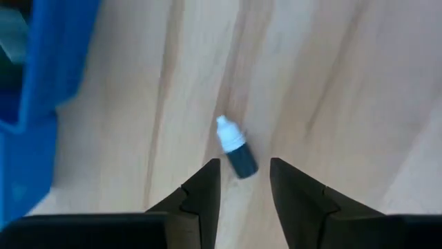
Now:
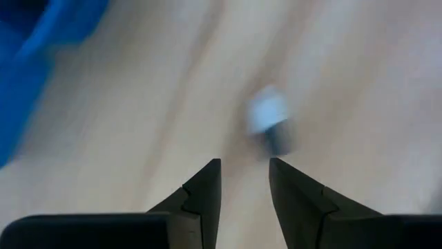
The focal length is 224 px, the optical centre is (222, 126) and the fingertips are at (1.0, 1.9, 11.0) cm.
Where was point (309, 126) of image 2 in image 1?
[282, 139]
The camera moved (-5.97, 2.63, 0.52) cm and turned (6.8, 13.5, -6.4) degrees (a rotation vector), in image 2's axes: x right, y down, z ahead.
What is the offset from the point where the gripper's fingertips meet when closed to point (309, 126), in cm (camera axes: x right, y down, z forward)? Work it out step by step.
Match in image 1: (282, 139)
Lens distortion: small
Corrected for the turn = (282, 139) rotated by (-6.8, -13.5, 6.4) degrees = (225, 169)
Disparity in x = 225 - 309 = -84 px
Pixels from centre = 225 - 222 = 3 px
Depth = (focal length * move right - pixels from centre * move ahead) / disparity = (224 * (-5.97) - 3 * 0.52) / (-84) = (-1337.28 - 1.56) / (-84) = -1338.84 / (-84) = 15.9 cm
Right of the camera = (x - centre x) * depth / focal length = (309 - 222) * 15.9 / 224 = 6.2 cm
Down from the camera = (y - centre y) * depth / focal length = (126 - 126) * 15.9 / 224 = 0.0 cm
From the fingertips = (right, down, depth) - fingertips = (6.2, 0.0, 15.9) - (1.0, 1.9, 11.0) = (5.2, -1.9, 4.9) cm
If I closed now, would that point be between the fingertips? no
